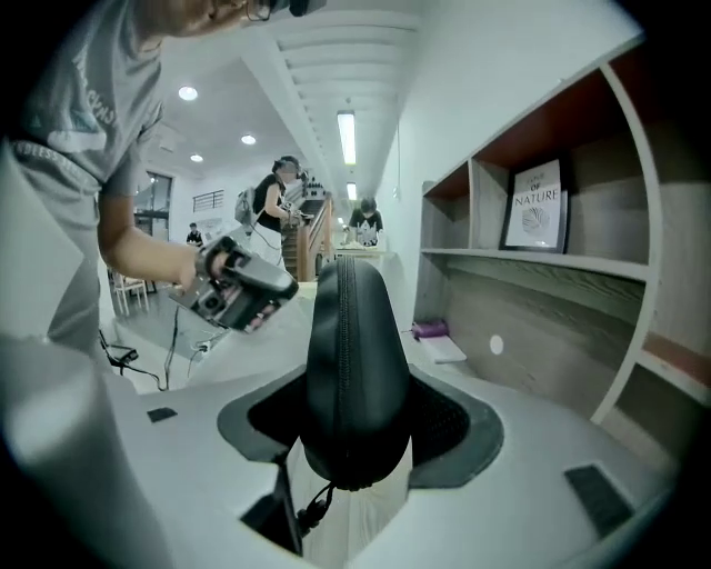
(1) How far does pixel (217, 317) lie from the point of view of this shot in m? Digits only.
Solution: 0.19
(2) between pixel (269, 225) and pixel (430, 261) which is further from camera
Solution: pixel (269, 225)
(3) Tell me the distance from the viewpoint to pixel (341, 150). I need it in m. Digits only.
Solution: 2.53
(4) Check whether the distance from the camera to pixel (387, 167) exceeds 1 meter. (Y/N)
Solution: Y
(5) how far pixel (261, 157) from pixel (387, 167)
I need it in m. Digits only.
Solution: 3.76
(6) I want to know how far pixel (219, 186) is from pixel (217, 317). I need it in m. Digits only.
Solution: 6.13
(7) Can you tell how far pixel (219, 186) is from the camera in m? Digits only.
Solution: 3.81
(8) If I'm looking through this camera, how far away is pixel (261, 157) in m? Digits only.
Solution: 3.61
